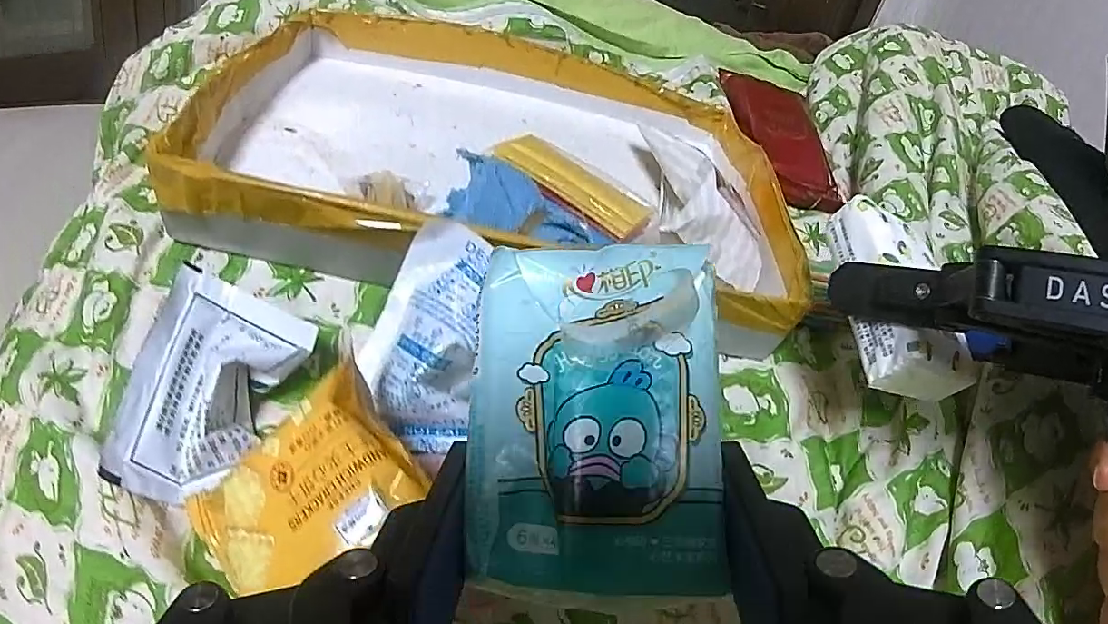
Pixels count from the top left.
Q: Width of the blue tissue pack at (596, 392) greater than 9.8 centimeters?
A: no
Q: closer one? the blue tissue pack at (596, 392) / the yellow packet at (314, 490)
Reply in plain English.
A: Between the blue tissue pack at (596, 392) and the yellow packet at (314, 490), the lens is nearest to the blue tissue pack.
Q: Estimate the true distance between the yellow packet at (314, 490) and the blue tissue pack at (596, 392). No need to be exact. Reply in plain English.
A: The blue tissue pack at (596, 392) lies at a distance from the yellow packet at (314, 490) of about 8 centimeters.
